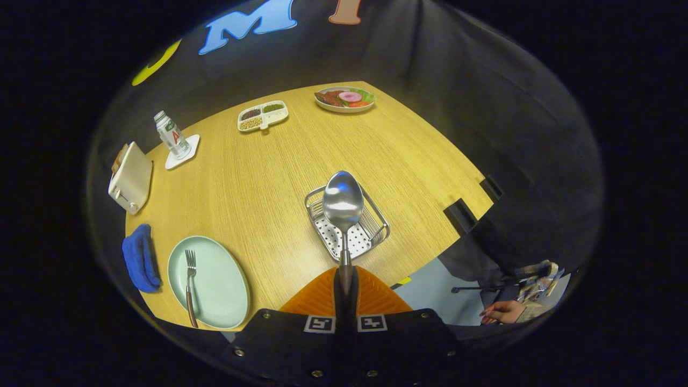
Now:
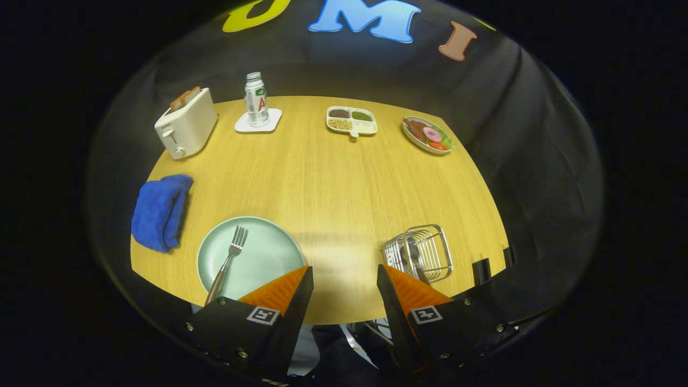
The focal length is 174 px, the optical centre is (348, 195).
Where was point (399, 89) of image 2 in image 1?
[302, 70]
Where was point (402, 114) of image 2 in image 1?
[316, 90]
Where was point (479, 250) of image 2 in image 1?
[446, 193]
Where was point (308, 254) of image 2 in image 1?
[242, 253]
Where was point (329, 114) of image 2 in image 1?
[240, 118]
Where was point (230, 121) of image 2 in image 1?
[162, 163]
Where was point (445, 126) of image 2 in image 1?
[366, 85]
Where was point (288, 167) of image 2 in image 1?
[211, 181]
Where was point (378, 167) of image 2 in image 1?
[291, 148]
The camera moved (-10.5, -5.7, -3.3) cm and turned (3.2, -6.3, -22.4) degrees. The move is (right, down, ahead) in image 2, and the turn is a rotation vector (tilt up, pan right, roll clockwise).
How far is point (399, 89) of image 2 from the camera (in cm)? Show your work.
In image 1: (302, 70)
Lens distortion: too large to triangulate
Depth by eye ≈ 53.0 cm
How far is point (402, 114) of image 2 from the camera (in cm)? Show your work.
In image 1: (316, 90)
Lens distortion: too large to triangulate
Depth by eye ≈ 58.4 cm
